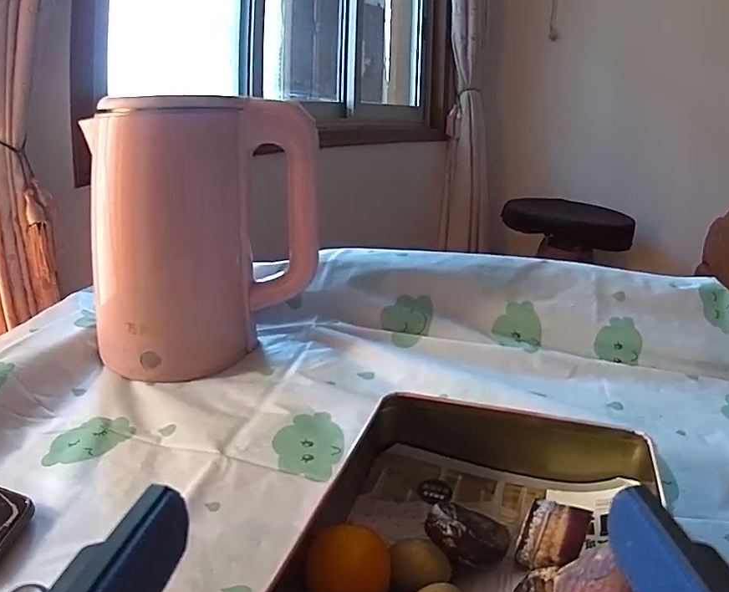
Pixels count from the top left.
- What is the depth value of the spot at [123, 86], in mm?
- 1087 millimetres
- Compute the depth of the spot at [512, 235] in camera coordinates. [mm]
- 2469 millimetres
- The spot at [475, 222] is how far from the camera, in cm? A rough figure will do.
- 243 centimetres
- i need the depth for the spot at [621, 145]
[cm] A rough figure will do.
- 222 centimetres
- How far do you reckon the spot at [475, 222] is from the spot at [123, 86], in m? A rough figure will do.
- 1.76 metres
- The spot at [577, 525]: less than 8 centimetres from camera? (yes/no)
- no
